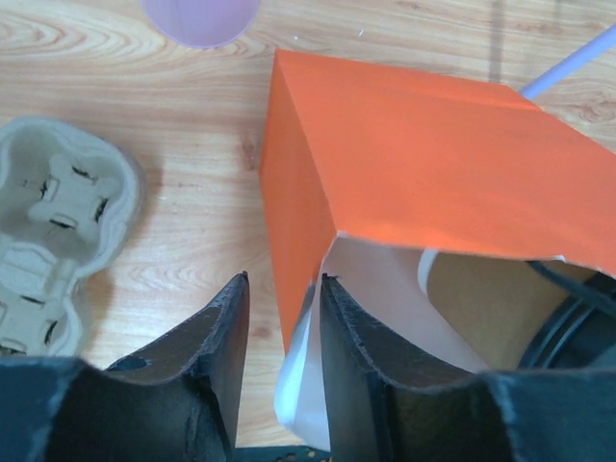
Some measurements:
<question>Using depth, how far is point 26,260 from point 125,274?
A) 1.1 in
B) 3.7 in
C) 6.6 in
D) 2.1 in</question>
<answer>B)</answer>
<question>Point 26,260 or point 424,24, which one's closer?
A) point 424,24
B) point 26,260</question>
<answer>B)</answer>
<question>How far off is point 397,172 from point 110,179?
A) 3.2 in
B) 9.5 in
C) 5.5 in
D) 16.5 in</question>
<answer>B)</answer>
